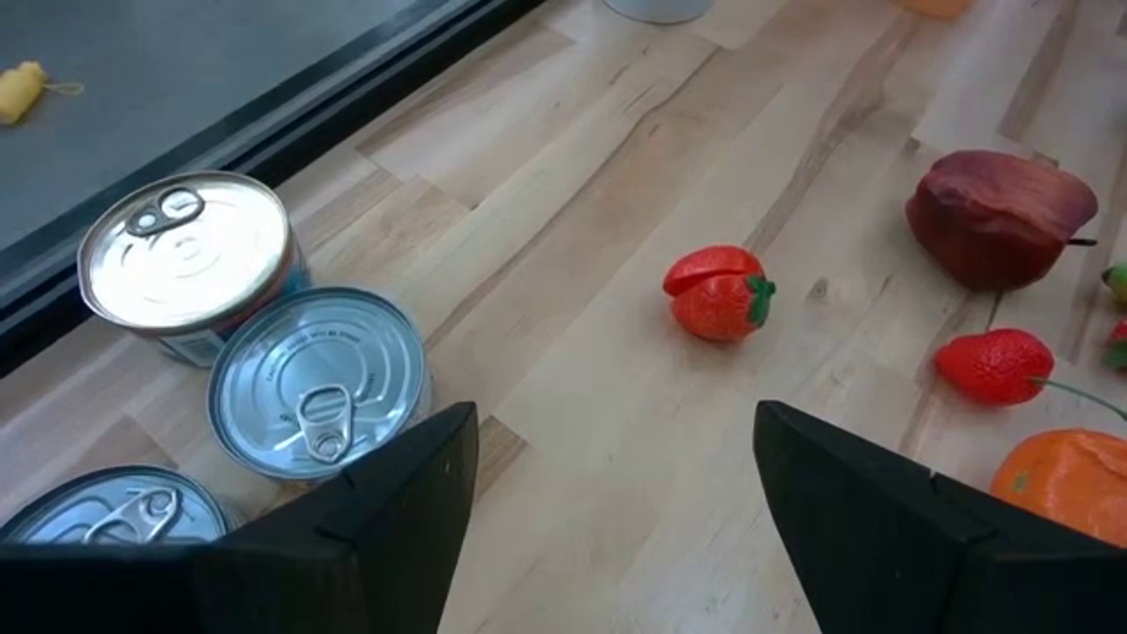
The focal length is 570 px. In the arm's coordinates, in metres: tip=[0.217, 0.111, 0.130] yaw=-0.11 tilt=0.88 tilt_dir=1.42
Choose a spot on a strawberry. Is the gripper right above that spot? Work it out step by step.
Strawberry: pixel (995, 363)
Spot straight below the gripper: (578, 548)
Offset right in the picture ≈ 0.191 m
Offset up in the picture ≈ 0.075 m
Picture right, in the arm's axes = (cos(yaw), sin(yaw)) = (cos(-0.11), sin(-0.11)) = (0.994, -0.110)
Picture up, in the arm's axes = (-sin(yaw), cos(yaw)) = (0.110, 0.994)
Move = offset right × picture right + offset up × picture up = 0.191 × (0.994, -0.110) + 0.075 × (0.110, 0.994) = (0.198, 0.054) m
Target = tip + move = (0.217, 0.111) + (0.198, 0.054) = (0.415, 0.165) m
Distance to move = √(0.198² + 0.054²) = 0.205 m
Lined up (within 0.02 m)? 0.205 ≥ 0.02, so no
